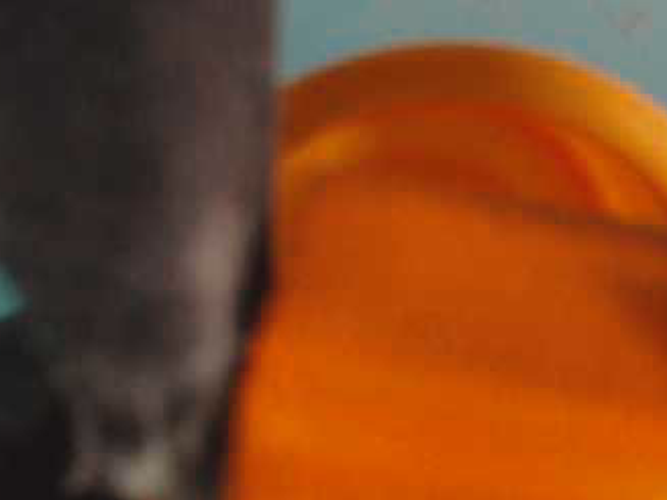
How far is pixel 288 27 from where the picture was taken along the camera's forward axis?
0.259m

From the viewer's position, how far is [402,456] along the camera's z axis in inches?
2.12

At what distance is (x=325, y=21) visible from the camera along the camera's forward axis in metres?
0.259

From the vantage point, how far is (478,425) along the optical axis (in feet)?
0.178

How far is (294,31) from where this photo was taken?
0.259m

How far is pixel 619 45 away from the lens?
0.258m

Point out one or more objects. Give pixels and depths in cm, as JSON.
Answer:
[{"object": "cup", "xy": [476, 431], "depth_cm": 5.4}]

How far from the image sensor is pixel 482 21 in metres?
0.259
